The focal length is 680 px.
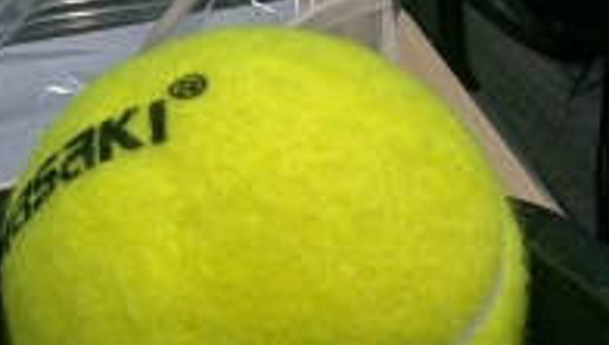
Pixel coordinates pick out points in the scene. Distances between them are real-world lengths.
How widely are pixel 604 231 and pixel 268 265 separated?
143.1 cm

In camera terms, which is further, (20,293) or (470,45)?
(470,45)

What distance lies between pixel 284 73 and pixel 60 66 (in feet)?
1.25

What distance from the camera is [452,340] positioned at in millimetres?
68

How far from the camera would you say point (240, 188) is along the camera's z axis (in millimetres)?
65

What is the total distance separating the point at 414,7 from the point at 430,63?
3.639ft

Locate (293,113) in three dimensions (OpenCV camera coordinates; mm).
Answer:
(-1, -6, 71)

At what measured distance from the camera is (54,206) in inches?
2.77

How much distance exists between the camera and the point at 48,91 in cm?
40.8

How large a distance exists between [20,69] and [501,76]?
131.8cm

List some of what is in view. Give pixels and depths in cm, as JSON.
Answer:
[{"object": "ball", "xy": [262, 290], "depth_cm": 6.2}]

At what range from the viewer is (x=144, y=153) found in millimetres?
69

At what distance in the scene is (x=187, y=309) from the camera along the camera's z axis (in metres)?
0.06

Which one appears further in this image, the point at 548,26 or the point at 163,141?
the point at 548,26

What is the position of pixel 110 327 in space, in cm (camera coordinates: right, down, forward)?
(-1.9, 1.5, 6.4)

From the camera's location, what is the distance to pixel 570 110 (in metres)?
1.57

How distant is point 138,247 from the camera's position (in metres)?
0.06
